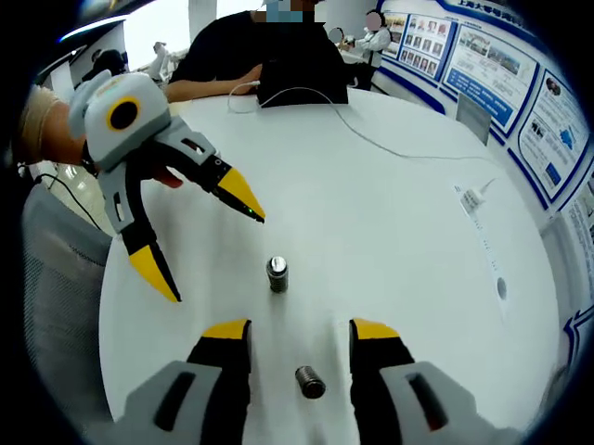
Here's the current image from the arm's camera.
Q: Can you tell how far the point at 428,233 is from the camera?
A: 22.7 centimeters.
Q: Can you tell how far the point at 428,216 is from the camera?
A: 24.3 centimeters.
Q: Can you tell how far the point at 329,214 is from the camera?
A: 22.7 centimeters.
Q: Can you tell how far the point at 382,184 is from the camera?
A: 26.5 centimeters.
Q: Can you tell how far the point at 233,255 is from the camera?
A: 19.0 centimeters.
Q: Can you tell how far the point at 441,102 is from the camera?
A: 164.8 centimeters.
